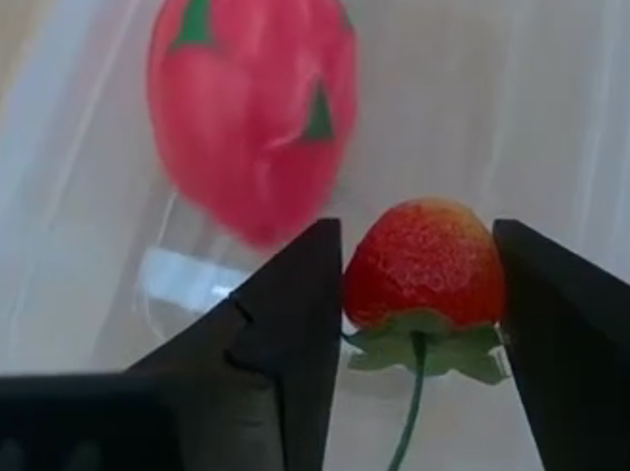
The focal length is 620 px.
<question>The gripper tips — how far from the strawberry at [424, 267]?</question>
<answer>1.8 cm</answer>
